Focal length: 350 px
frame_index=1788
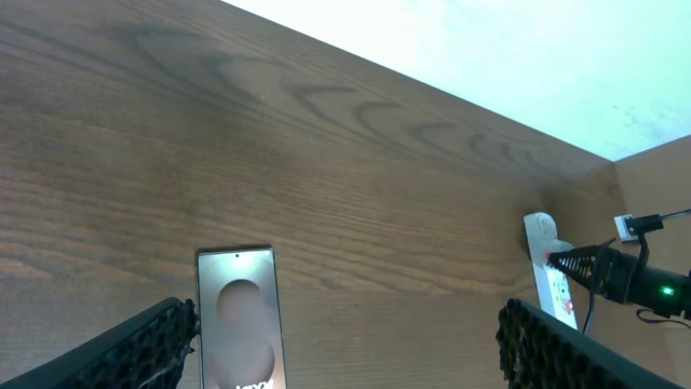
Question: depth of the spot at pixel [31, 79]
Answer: 12.4 inches or so.

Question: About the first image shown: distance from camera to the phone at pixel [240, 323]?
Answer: Roughly 13.2 inches.

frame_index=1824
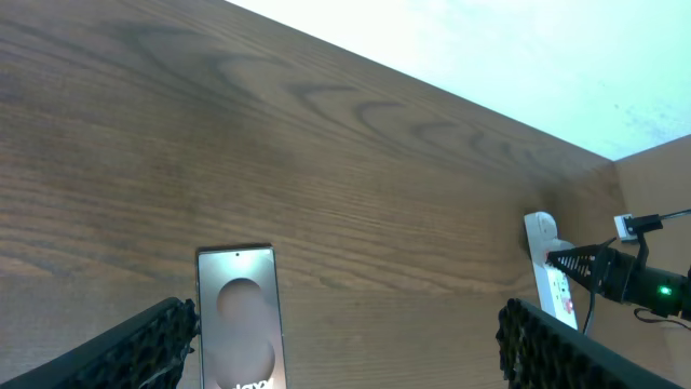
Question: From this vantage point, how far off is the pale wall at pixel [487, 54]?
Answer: It's 21.7 inches away.

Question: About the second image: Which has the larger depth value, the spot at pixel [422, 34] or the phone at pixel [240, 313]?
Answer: The spot at pixel [422, 34] is further away.

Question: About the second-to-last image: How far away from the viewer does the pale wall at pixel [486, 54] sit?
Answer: Approximately 21.6 inches.

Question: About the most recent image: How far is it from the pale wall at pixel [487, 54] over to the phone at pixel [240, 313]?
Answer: Roughly 20.2 inches.

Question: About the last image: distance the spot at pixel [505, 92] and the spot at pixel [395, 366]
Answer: About 20.0 inches apart.

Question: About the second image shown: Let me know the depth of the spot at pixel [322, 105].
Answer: I'd estimate 18.8 inches.

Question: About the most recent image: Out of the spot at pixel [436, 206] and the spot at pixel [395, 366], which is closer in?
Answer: The spot at pixel [395, 366] is the nearer one.

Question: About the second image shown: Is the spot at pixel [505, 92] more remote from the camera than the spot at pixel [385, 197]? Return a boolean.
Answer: true

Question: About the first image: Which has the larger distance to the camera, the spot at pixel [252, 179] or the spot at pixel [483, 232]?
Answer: I'd go with the spot at pixel [483, 232].

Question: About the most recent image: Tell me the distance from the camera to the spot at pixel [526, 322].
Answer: Maybe 3.3 inches.

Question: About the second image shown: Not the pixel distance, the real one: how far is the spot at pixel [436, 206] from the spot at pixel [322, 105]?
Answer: Estimated: 8.9 inches.

